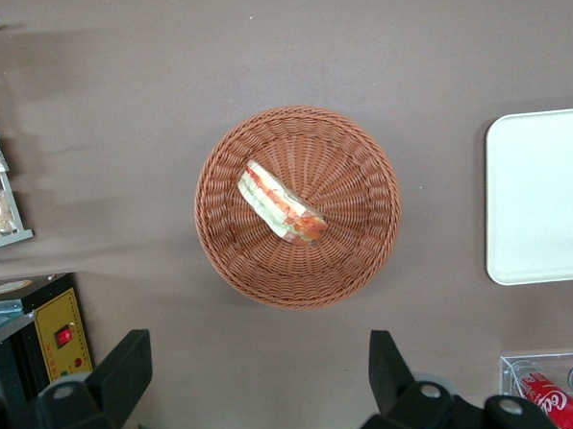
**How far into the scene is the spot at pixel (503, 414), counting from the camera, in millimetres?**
92 millimetres from the camera.

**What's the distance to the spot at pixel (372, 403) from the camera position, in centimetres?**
Around 63.5 centimetres.

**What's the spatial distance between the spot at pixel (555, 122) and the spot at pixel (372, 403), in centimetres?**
roughly 53.5 centimetres

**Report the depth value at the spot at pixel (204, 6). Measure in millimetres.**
Its depth is about 545 millimetres.

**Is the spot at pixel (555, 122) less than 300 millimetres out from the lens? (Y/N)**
N.

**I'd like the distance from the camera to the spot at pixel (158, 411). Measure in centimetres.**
Roughly 65.2 centimetres from the viewpoint.

